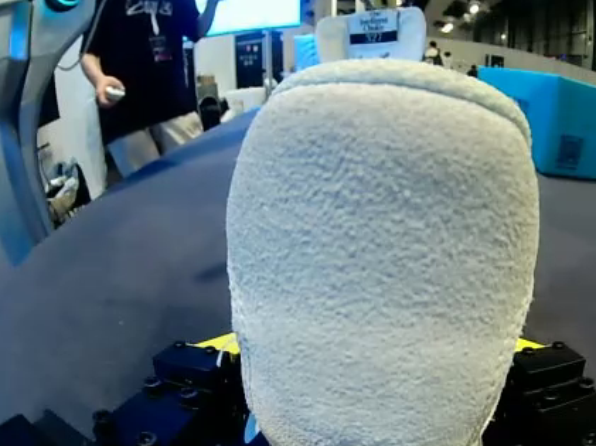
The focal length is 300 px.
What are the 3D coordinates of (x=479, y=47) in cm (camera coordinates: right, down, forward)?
(365.0, -387.8, 472.3)

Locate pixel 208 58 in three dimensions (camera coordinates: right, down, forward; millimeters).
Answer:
(-1331, -2163, 3499)

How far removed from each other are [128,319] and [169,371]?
0.429ft

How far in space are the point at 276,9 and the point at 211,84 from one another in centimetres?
192.2

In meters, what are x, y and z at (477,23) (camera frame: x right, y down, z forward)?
(3.787, -4.691, 4.775)

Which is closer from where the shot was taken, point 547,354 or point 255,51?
point 547,354

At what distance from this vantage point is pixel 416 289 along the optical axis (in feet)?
0.146

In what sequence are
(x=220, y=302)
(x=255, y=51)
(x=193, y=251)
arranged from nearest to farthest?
(x=220, y=302), (x=193, y=251), (x=255, y=51)

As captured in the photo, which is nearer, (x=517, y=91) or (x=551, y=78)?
(x=551, y=78)

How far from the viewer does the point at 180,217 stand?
0.949 ft

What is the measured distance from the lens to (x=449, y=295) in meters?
0.043

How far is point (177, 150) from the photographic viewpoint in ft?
1.802

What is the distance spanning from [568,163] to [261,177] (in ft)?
1.420

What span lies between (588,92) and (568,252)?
256 mm

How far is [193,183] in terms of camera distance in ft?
1.212

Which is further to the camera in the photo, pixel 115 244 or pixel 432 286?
pixel 115 244

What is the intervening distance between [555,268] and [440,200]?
19.6cm

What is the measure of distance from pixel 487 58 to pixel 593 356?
692.5 centimetres

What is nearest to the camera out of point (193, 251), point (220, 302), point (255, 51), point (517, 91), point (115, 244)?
point (220, 302)

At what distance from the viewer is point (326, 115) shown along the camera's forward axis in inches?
1.93

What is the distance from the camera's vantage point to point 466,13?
187.87 inches

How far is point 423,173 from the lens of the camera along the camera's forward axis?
4.4 centimetres

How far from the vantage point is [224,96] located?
157.00 inches
